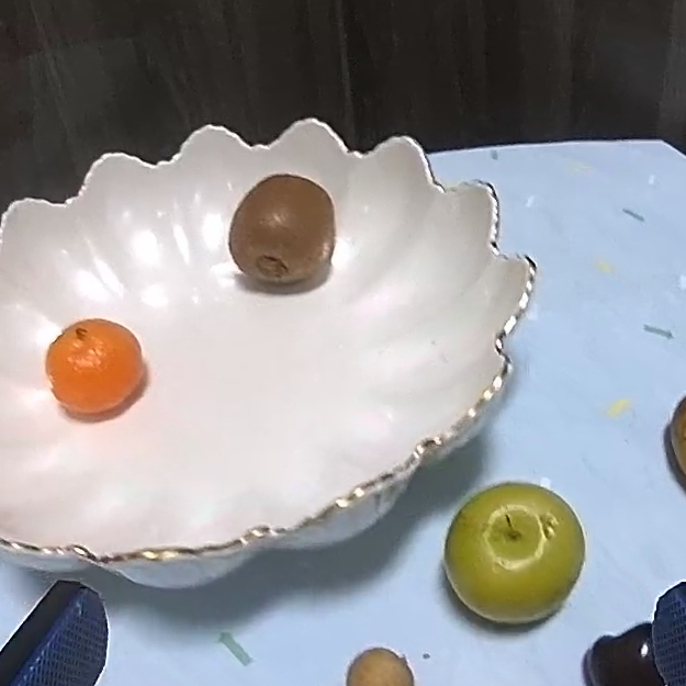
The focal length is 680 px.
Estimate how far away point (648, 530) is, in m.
0.249
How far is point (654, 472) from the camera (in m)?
0.268
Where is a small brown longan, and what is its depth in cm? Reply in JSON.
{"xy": [380, 682], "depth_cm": 20.0}
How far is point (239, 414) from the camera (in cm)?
29.9
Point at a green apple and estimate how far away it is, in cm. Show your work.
Pixel: (515, 552)
Edge pixels: (490, 622), (536, 484)
Apparent span = √((536 − 490)² + (622 − 484)²) = 145 px
Real span ≈ 4.8 cm
Distance from the camera = focal length × real span / apparent span = 680 × 4.8 / 145 = 22.5 cm
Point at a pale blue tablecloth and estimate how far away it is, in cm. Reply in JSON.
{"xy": [663, 265], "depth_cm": 36.6}
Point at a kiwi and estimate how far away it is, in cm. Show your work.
Pixel: (281, 232)
Edge pixels: (282, 173), (282, 292)
Apparent span = 292 − 173 = 119 px
Real span ≈ 6.3 cm
Distance from the camera = focal length × real span / apparent span = 680 × 6.3 / 119 = 36.0 cm
